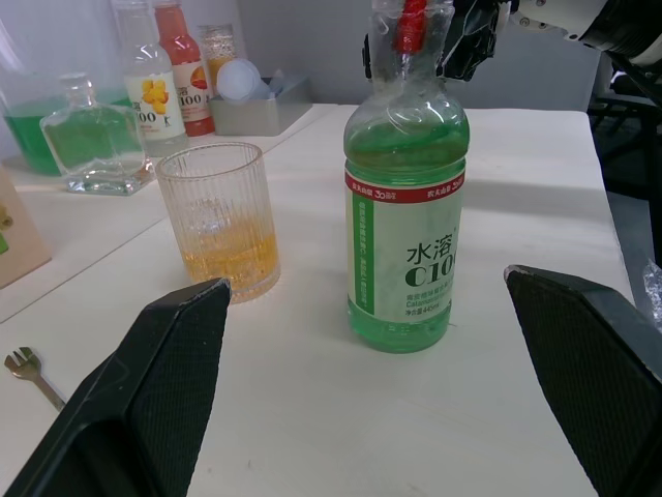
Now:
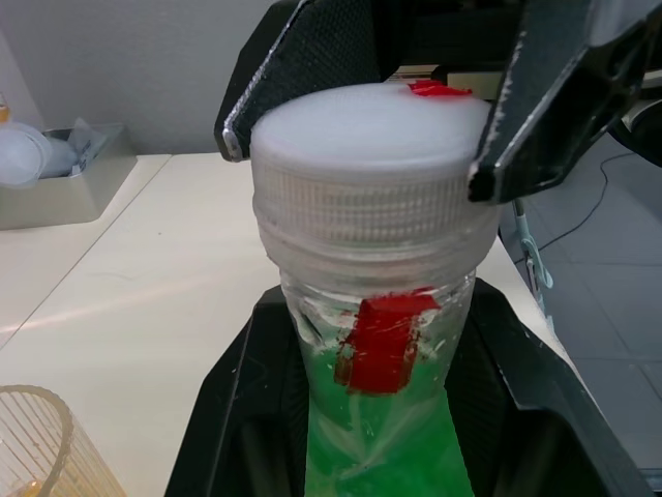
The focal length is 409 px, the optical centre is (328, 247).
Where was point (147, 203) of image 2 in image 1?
[314, 130]
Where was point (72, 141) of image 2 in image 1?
[271, 85]
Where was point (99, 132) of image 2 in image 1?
[290, 80]
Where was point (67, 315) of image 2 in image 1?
hidden
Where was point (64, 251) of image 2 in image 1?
hidden
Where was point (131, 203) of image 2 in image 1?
[303, 129]
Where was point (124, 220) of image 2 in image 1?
[296, 137]
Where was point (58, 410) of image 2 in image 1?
[256, 150]
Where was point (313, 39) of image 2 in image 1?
out of view
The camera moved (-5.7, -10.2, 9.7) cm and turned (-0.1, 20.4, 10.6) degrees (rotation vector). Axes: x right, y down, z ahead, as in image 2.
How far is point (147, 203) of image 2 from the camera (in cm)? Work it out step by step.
In image 1: (314, 130)
Lens distortion: small
Without the rotation = (314, 130) rotated by (0.1, -20.4, -10.6) degrees = (136, 138)
Shift in y = 138 - 203 = -65 px
Pixels from centre = 138 - 247 = -109 px
Depth = (focal length * move down - pixels from centre * move ahead) / shift = (409 * (-10.2) - (-109) * 9.7) / (-65) = (-4171.8 - (-1057.3)) / (-65) = -3114.5 / (-65) = 47.9 cm
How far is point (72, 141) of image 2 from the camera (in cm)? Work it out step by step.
In image 1: (271, 85)
Lens distortion: small
Without the rotation = (271, 85) rotated by (0.1, -20.4, -10.6) degrees = (73, 91)
Shift in y = 91 - 141 = -50 px
Pixels from centre = 91 - 247 = -156 px
Depth = (focal length * move down - pixels from centre * move ahead) / shift = (409 * (-10.2) - (-156) * 9.7) / (-50) = (-4171.8 - (-1513.2)) / (-50) = -2658.6 / (-50) = 53.2 cm
